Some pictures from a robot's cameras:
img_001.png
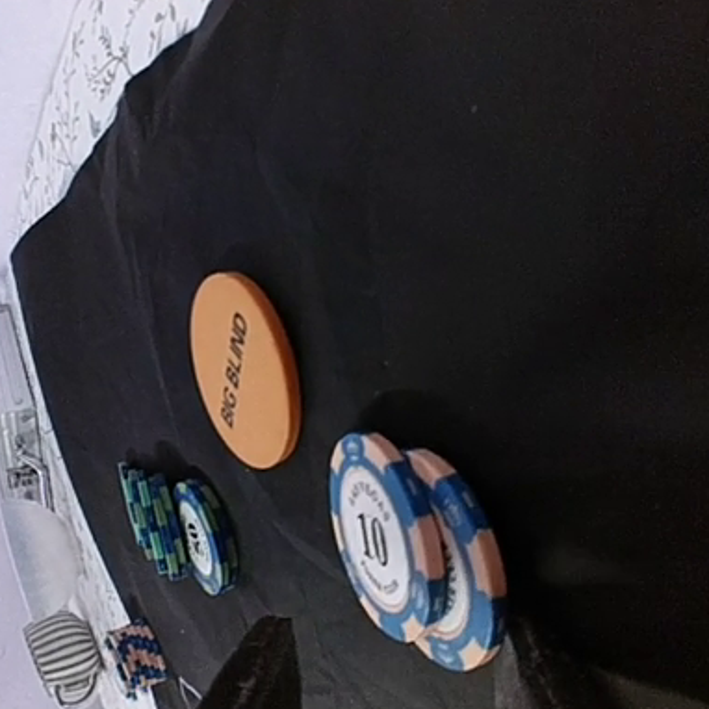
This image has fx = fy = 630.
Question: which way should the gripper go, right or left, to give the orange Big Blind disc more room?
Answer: Right

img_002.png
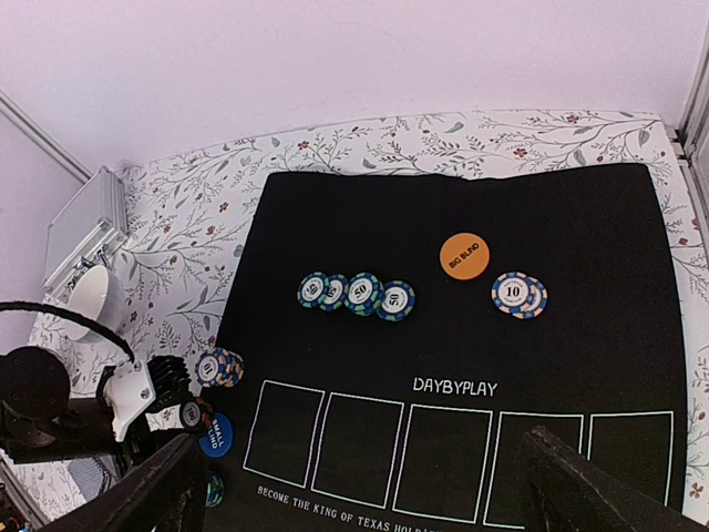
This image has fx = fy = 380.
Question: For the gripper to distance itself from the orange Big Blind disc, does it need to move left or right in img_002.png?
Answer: Left

